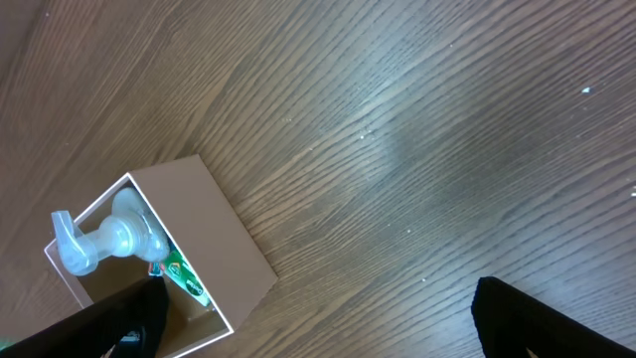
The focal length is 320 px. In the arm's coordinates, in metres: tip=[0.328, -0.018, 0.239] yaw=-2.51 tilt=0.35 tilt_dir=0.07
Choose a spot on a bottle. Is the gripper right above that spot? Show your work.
Bottle: at (129, 235)
Where the gripper would land: (390, 155)
Offset right in the image ≈ -0.227 m
Offset up in the image ≈ -0.068 m
Image right, in the arm's axes = (cos(yaw), sin(yaw)) = (cos(-2.51), sin(-2.51)) = (-0.807, -0.590)
Image up, in the arm's axes = (-sin(yaw), cos(yaw)) = (0.590, -0.807)
Move = offset right × image right + offset up × image up = -0.227 × (-0.807, -0.590) + (-0.068) × (0.590, -0.807) = (0.143, 0.189) m
Goal = tip + move = (0.328, -0.018) + (0.143, 0.189) = (0.471, 0.171) m
Length of the move = √(0.143² + 0.189²) = 0.237 m
Lined up (within 0.02 m)? 0.237 ≥ 0.02, so no
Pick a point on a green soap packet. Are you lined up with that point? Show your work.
Green soap packet: at (175, 268)
Where the gripper would land: (390, 155)
Offset right in the image ≈ -0.264 m
Offset up in the image ≈ -0.158 m
Image right, in the arm's axes = (cos(yaw), sin(yaw)) = (cos(-2.51), sin(-2.51)) = (-0.807, -0.590)
Image up, in the arm's axes = (-sin(yaw), cos(yaw)) = (0.590, -0.807)
Move = offset right × image right + offset up × image up = -0.264 × (-0.807, -0.590) + (-0.158) × (0.590, -0.807) = (0.120, 0.283) m
Goal = tip + move = (0.328, -0.018) + (0.120, 0.283) = (0.448, 0.265) m
Length of the move = √(0.120² + 0.283²) = 0.307 m
Lined up (within 0.02 m)? 0.307 ≥ 0.02, so no
